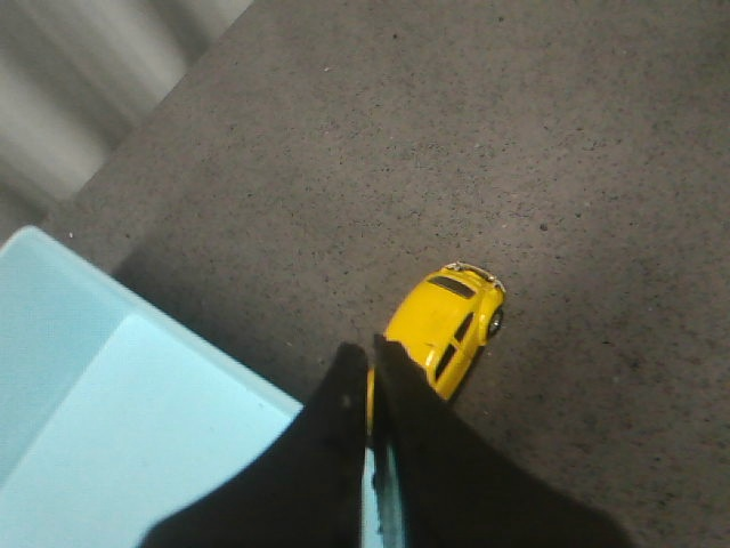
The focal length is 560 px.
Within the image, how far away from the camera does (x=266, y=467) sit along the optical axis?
6.5cm

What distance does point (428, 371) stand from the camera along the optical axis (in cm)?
27.6

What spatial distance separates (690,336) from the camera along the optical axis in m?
0.279

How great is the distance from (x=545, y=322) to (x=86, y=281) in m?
0.291

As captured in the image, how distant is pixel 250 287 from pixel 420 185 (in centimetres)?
13.7

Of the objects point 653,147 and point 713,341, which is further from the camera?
point 653,147

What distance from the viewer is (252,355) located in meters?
0.358

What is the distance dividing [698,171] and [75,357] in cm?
40.9

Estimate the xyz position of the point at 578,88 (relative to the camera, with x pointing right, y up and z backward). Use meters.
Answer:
(0.144, 0.110, -0.382)

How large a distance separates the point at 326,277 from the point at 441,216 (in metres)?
0.086

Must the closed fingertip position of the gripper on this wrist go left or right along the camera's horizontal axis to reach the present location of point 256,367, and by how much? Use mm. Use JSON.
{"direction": "left", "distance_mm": 68}

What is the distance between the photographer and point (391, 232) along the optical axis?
37.3cm

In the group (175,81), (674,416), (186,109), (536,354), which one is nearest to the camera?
(674,416)

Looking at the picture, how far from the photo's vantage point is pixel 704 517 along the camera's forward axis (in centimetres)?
24.1

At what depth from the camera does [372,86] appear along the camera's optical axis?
453mm

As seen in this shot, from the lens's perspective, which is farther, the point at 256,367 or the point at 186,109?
the point at 186,109

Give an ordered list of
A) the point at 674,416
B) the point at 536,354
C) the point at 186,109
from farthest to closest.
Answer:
the point at 186,109, the point at 536,354, the point at 674,416

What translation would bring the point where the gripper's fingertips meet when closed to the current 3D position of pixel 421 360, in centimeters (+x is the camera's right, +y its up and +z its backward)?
(2.8, -2.1, -16.3)

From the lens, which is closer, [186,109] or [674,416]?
[674,416]

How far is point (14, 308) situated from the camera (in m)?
0.346

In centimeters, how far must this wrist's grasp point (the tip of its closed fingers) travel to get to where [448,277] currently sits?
20.0

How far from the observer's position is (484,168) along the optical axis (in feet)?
1.227

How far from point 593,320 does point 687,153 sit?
4.67 inches

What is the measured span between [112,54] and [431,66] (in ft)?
1.023

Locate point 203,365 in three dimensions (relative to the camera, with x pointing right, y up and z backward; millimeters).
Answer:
(-104, -73, -362)

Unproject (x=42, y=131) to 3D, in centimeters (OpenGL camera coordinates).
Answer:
(-28.5, 10.5, -50.1)

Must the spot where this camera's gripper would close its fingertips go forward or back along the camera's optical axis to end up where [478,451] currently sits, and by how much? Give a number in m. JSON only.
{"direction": "back", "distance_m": 0.041}
